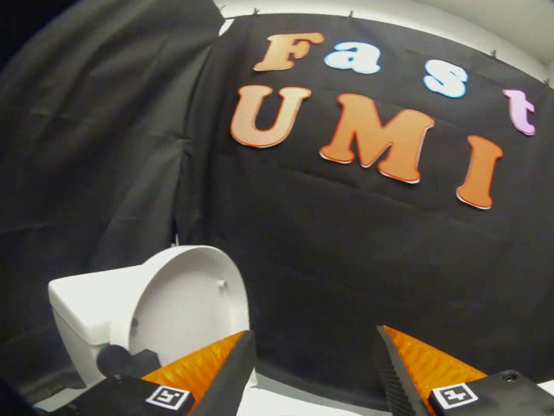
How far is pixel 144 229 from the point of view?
122.7cm

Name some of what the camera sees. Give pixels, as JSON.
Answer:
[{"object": "toilet lid", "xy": [186, 304]}]

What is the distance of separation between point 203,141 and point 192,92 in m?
0.384

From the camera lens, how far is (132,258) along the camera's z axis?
1173 millimetres

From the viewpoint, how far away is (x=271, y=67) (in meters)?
1.213

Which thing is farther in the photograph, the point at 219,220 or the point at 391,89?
the point at 219,220

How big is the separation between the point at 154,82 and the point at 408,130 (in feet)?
4.404

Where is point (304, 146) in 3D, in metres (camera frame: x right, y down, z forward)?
(0.118, -0.324, 1.121)

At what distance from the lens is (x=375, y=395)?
891 mm

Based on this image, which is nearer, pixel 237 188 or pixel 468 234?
pixel 468 234

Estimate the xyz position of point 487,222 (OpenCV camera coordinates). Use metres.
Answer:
(0.904, 0.054, 0.812)

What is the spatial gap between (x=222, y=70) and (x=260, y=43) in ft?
1.042

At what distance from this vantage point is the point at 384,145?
991 mm

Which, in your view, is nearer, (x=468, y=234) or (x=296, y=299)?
(x=468, y=234)

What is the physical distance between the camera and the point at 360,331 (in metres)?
0.974

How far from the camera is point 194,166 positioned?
1.349 meters

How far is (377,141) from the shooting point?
1.002 meters

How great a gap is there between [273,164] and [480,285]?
1173 millimetres
